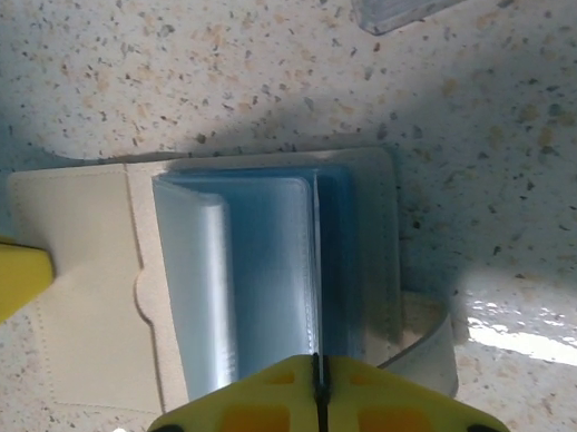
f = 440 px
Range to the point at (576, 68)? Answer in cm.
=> Looks like 9.5 cm.
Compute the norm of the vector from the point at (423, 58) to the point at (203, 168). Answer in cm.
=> Straight line: 7.9 cm.
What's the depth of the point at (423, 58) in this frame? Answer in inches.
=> It's roughly 4.3 in from the lens.
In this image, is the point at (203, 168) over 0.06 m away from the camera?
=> Yes.
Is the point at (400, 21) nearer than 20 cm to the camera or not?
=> Yes.
